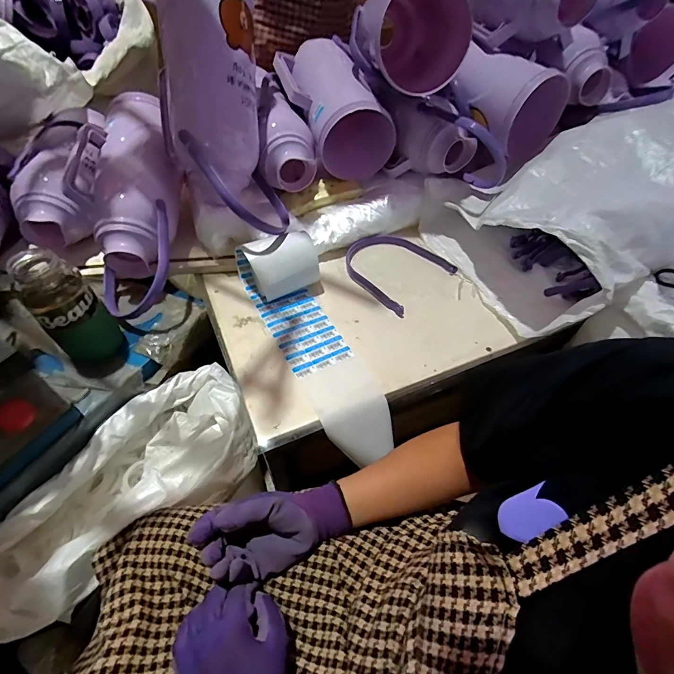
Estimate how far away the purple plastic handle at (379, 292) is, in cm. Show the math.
Edges: (345, 256), (457, 270)
Physical span ≈ 24.0 cm
Span in pixels = √((457 - 345)² + (270 - 256)²) = 113 px
Focal length ≈ 370 px
Depth = focal length · physical span / span in pixels = 370 · 24.0 / 113 = 78.6 cm
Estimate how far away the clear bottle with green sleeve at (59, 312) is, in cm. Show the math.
Edges: (18, 252), (117, 370)
Physical span ≈ 23.3 cm
Span in pixels = √((117 - 18)² + (370 - 252)²) = 154 px
Depth = focal length · physical span / span in pixels = 370 · 23.3 / 154 = 56.0 cm
